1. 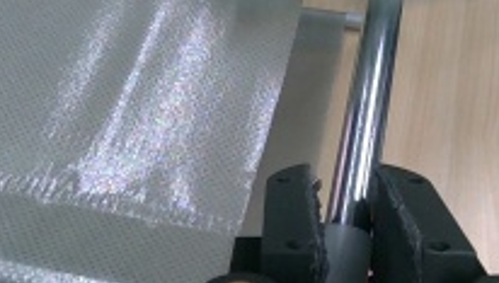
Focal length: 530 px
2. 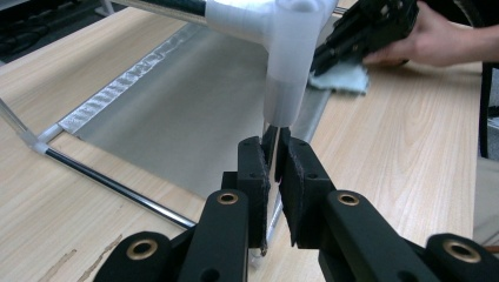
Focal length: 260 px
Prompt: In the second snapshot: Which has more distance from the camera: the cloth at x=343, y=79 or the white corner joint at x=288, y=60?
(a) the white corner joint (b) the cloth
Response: b

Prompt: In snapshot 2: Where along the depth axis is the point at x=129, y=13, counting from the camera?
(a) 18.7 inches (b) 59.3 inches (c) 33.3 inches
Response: a

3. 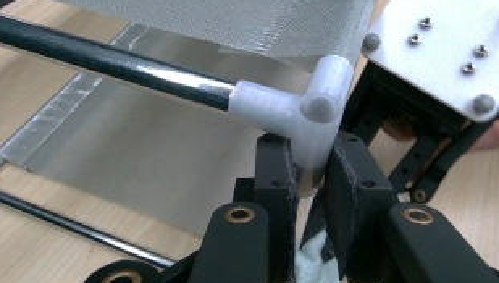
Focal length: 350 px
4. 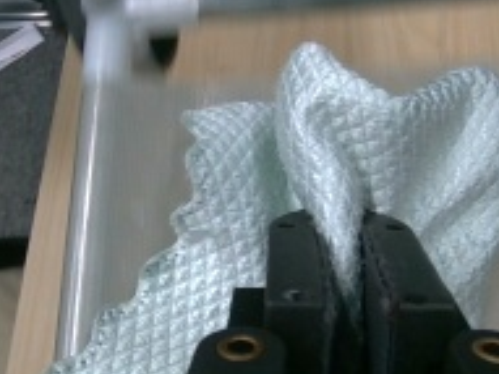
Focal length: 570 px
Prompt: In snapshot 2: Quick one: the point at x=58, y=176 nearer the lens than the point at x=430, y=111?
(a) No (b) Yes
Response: b

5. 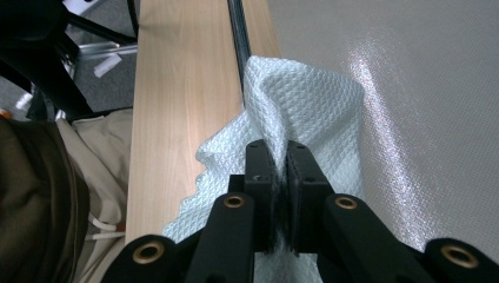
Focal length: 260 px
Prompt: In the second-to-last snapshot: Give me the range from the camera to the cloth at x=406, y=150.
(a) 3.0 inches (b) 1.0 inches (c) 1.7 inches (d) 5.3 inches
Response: d

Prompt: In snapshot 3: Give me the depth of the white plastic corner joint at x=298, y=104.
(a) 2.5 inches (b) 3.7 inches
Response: b

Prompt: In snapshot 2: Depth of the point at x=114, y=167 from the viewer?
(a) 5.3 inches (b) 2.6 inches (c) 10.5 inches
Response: c

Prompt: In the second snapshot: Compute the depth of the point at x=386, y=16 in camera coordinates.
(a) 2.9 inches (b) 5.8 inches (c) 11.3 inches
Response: c

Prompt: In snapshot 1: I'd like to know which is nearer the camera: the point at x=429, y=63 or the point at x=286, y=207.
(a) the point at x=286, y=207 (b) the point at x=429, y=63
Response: a

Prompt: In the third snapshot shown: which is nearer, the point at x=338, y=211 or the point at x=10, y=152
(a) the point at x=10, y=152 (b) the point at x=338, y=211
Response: b

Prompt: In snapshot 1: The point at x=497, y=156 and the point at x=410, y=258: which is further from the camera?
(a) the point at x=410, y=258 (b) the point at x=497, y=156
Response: b

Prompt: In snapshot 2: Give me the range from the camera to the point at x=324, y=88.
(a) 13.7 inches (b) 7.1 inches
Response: a

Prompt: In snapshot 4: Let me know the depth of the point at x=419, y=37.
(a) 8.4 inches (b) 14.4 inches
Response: b

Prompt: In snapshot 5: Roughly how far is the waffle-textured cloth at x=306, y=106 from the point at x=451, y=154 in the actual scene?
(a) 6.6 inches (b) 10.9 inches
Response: b

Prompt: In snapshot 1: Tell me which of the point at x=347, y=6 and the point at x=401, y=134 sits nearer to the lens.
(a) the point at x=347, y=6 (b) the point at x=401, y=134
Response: b

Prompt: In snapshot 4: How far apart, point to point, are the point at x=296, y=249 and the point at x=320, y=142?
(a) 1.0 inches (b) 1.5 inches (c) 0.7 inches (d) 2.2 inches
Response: b

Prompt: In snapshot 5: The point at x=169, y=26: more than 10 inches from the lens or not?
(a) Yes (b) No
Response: a

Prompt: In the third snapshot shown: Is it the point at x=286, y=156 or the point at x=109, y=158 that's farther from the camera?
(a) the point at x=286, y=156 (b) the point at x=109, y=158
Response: b

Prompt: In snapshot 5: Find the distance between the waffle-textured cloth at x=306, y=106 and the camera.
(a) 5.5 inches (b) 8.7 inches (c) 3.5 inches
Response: a

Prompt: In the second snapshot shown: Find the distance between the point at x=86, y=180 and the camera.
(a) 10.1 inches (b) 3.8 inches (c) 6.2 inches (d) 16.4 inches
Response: a

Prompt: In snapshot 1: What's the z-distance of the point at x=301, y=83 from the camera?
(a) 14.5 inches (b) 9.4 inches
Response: a

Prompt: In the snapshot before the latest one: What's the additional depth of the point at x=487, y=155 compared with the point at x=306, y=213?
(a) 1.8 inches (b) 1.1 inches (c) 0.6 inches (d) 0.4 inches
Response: b

